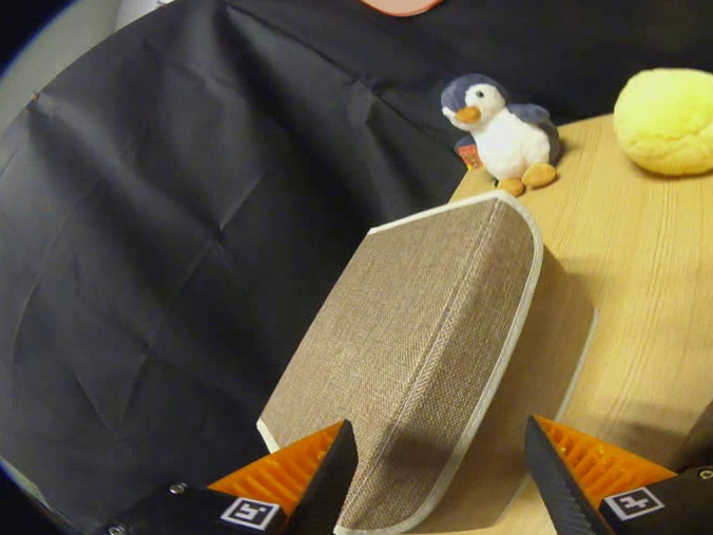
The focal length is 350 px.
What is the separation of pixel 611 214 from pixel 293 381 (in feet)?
1.337

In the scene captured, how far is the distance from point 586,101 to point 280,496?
29.48 inches

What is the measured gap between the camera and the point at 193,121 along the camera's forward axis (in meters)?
0.763

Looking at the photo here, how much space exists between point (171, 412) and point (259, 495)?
30.95 inches

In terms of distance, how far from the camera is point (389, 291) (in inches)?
9.86

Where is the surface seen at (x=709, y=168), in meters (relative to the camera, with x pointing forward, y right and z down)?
(0.206, 0.358, -0.135)

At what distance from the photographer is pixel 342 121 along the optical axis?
0.851 m

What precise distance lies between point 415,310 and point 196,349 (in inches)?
27.08

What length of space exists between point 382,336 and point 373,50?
825 millimetres

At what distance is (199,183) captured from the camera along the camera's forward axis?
2.510ft

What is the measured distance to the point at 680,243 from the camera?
22.5 centimetres

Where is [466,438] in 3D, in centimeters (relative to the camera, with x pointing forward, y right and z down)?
(16.6, 5.7, 11.2)

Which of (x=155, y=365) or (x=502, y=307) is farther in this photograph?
(x=155, y=365)

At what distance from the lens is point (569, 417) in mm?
236

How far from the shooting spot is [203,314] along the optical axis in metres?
0.743

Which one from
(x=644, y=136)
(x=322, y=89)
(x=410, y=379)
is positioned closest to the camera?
(x=410, y=379)

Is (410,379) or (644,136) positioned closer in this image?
(410,379)

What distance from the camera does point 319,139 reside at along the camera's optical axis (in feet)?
2.871

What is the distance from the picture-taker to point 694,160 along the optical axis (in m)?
0.211

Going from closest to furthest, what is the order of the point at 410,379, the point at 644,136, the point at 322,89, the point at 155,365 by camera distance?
the point at 410,379 → the point at 644,136 → the point at 155,365 → the point at 322,89

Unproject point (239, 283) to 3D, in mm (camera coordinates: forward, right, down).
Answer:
(783, -276, 39)

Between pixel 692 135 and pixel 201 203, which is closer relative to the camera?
pixel 692 135

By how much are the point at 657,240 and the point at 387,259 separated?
0.278 m
